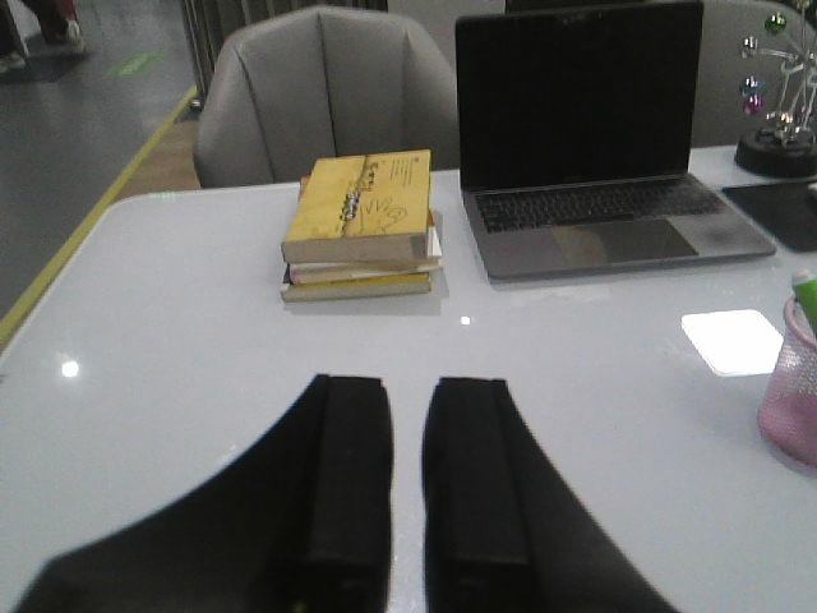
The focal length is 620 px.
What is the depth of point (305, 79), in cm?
109.4
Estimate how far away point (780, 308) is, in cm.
58.7
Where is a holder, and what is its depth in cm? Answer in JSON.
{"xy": [792, 401], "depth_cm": 43.4}
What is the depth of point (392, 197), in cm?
67.9
